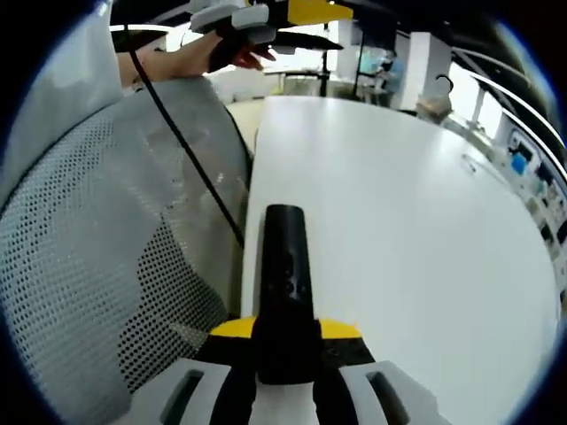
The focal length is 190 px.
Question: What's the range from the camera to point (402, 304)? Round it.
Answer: 0.13 m

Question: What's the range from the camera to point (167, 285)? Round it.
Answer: 0.14 m

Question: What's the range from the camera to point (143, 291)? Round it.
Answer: 0.12 m

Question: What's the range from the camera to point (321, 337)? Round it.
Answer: 0.08 m

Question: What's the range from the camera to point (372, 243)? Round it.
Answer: 0.17 m

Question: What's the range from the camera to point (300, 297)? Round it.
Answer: 0.11 m

